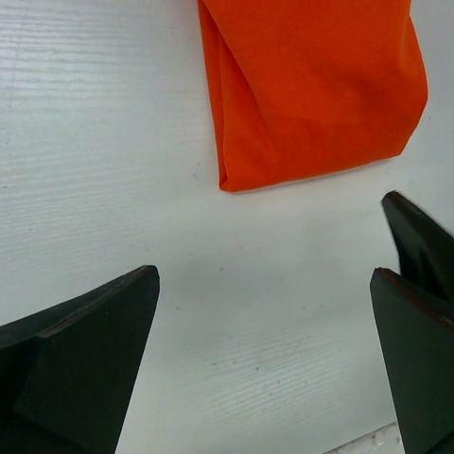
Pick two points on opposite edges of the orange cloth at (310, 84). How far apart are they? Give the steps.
Real size ≈ 13.7 cm
Endpoints: (210, 96), (424, 71)
Size in pixels = √((424 − 210)² + (96 − 71)²) = 215 px
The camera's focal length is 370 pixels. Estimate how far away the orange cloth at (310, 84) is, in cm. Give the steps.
Depth = focal length × real size / size in pixels = 370 × 13.7 / 215 = 23.6 cm
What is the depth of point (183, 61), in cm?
22.8
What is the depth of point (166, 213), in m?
0.24
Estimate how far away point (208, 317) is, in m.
0.26
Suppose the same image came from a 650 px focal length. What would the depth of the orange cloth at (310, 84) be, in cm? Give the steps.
Depth = focal length × real size / size in pixels = 650 × 13.7 / 215 = 41.4 cm
